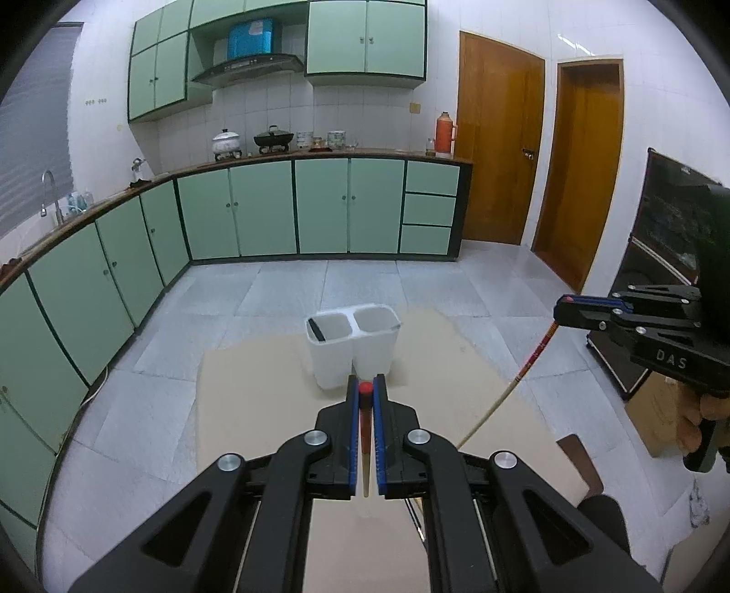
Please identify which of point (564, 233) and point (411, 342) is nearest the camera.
point (411, 342)

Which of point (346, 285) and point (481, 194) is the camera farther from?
point (481, 194)

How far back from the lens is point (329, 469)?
0.2 ft

